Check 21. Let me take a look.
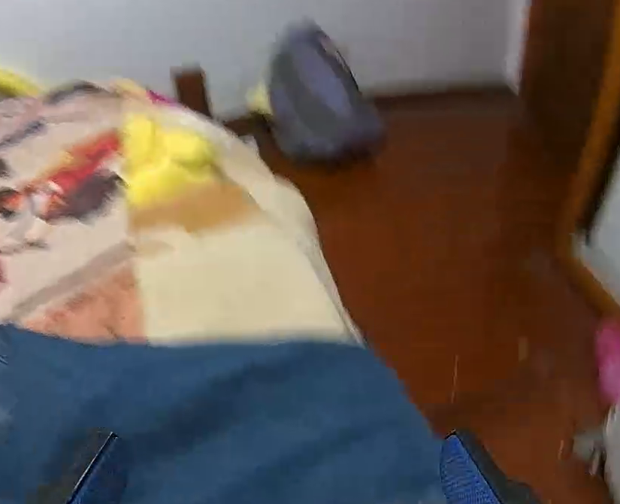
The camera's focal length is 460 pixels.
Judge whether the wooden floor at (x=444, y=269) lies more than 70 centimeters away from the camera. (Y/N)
Y

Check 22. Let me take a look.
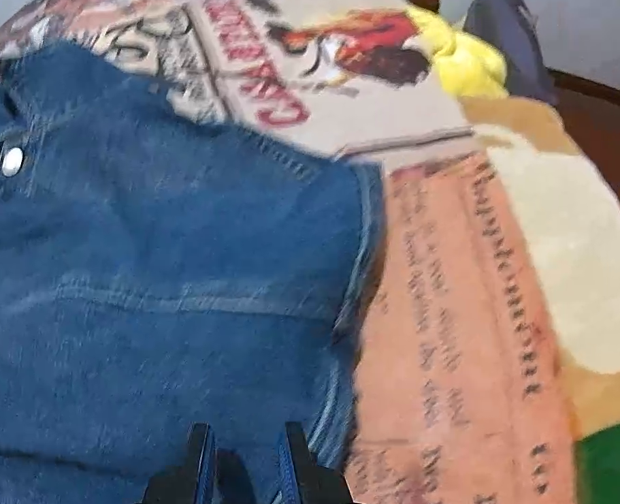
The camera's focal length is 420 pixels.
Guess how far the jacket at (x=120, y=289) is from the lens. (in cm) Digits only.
18.4

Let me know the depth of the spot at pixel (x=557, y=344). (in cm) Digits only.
18.6

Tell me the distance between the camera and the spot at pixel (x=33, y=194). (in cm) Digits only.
23.7

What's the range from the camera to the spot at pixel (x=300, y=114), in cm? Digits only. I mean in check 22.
30.2

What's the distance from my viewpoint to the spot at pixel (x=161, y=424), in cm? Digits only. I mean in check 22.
14.1

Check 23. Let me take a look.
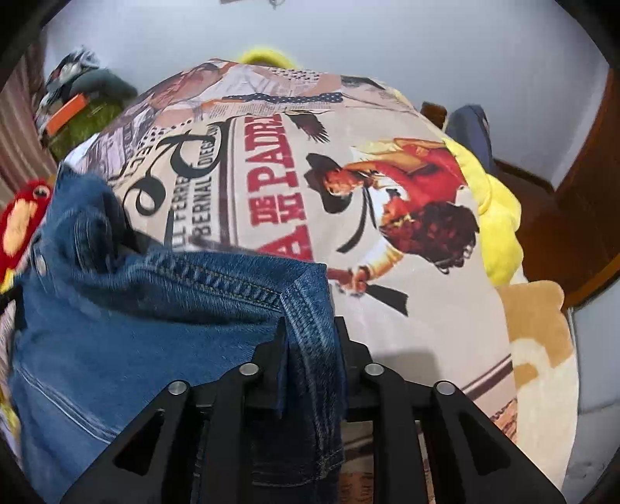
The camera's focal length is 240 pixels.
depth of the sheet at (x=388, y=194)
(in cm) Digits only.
18.8

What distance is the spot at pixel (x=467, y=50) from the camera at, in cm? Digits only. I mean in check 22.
40.0

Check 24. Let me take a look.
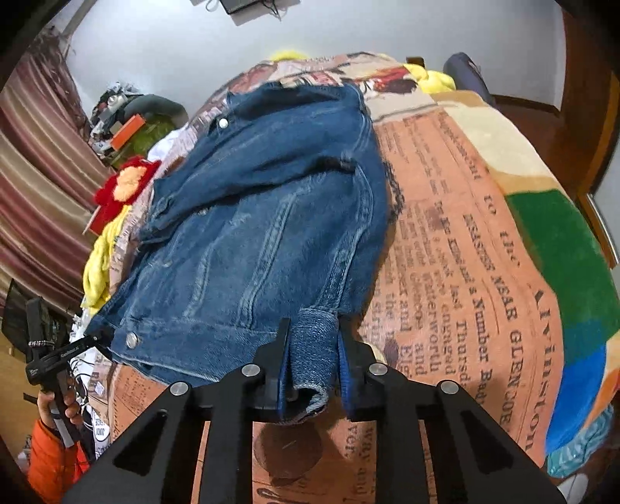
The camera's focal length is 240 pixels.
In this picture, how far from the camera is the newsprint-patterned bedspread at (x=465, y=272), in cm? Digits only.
14.1

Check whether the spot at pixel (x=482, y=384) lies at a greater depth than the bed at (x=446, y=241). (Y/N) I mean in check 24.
N

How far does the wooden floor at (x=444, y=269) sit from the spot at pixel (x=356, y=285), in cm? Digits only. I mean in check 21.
23.8

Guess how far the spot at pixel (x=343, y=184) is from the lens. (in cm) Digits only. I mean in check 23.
18.8

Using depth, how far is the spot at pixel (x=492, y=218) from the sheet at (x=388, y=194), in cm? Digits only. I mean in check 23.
11.7

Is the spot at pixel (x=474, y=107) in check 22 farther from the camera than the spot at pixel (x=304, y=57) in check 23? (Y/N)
N

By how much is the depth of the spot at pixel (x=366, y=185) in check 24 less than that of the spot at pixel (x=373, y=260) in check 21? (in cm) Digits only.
97.9

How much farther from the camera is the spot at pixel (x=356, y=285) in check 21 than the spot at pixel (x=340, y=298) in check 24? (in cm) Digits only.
97.6

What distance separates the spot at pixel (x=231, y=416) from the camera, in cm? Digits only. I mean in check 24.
5.4

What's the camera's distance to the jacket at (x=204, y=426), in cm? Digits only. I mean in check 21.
23.4

